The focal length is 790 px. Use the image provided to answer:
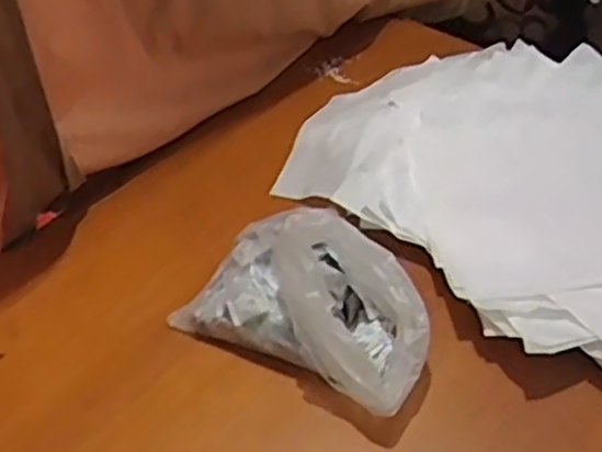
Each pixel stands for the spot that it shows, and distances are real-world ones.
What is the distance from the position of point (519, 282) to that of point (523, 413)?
0.128 m

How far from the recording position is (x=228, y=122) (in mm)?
1073

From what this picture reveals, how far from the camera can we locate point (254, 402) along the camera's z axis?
778 millimetres

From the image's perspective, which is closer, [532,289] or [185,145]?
[532,289]

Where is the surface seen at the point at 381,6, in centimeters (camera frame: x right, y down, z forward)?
(12.3, -33.9, 121.5)

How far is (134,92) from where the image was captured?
972mm

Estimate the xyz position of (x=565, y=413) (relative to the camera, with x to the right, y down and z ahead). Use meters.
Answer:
(0.248, 0.176, 0.741)

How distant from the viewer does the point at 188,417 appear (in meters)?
0.780

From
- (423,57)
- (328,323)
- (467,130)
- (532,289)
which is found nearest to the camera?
(328,323)

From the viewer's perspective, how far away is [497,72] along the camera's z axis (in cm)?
99.3

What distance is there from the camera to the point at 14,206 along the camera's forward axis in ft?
2.950

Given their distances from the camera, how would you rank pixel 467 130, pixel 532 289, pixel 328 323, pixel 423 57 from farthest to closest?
pixel 423 57 → pixel 467 130 → pixel 532 289 → pixel 328 323

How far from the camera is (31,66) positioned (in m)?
0.756

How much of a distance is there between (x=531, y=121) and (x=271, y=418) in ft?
1.677

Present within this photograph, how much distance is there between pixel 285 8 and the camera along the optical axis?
104.7cm

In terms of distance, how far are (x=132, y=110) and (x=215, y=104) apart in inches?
4.98

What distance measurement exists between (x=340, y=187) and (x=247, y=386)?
0.258 m

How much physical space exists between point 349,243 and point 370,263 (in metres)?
0.032

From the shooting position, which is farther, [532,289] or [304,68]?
[304,68]

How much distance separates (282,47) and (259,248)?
38.8 centimetres

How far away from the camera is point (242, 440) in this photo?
75.9 cm

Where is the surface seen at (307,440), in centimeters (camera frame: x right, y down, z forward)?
(0.6, 20.2, 74.3)
